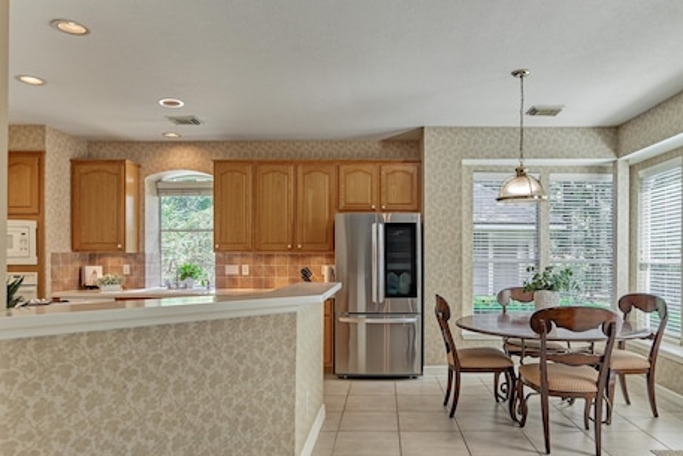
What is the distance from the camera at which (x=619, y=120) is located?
4471mm

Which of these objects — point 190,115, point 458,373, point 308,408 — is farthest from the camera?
point 190,115

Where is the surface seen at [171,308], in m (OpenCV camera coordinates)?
(-0.67, 0.32, 1.92)

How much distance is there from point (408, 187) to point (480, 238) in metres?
0.98

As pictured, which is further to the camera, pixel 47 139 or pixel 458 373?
pixel 47 139

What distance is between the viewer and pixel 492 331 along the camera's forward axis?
3.12 metres

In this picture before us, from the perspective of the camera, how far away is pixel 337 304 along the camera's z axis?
15.7 ft

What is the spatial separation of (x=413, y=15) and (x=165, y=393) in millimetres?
2266

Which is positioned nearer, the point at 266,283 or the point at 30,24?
the point at 30,24

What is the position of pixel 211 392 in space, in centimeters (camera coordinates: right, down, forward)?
(-58, 74, 214)

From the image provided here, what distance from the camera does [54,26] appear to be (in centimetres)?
293

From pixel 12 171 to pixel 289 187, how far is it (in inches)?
107

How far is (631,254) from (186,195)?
5051mm

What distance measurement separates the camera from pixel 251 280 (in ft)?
18.3

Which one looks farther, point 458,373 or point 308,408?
point 458,373

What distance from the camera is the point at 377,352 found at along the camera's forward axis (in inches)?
184

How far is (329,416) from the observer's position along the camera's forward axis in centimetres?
357

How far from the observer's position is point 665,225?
4.19 meters

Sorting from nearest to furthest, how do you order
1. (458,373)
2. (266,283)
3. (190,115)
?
(458,373) → (190,115) → (266,283)

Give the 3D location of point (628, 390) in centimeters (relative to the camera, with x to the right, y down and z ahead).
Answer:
(264, 150, 406)

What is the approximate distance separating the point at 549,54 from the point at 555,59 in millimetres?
96

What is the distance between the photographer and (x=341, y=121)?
185 inches

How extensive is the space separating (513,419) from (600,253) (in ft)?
8.17
